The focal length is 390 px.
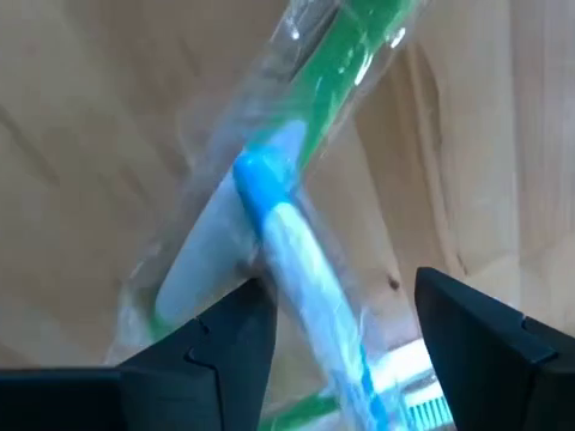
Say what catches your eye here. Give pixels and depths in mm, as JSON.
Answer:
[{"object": "blue-and-white toothbrush", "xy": [298, 269], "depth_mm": 89}]

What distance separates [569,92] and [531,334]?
0.219 ft

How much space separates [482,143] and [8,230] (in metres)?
0.11

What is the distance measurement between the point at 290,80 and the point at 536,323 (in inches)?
2.64

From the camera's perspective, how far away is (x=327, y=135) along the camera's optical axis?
0.09 meters

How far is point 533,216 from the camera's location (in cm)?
11.3

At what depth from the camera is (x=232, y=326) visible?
7.1 centimetres

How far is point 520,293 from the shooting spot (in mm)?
134

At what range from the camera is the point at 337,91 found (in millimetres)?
81

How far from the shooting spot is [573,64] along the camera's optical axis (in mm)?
89

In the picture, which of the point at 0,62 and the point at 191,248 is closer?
the point at 0,62

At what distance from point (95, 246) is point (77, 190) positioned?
14mm

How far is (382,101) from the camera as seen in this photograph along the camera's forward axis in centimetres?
8.4

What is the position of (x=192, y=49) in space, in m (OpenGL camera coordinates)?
(-0.017, 0.031, -0.073)

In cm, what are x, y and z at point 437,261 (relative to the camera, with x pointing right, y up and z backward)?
(4.6, -1.4, -11.4)

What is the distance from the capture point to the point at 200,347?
0.208 ft

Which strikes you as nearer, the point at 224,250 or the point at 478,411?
the point at 478,411
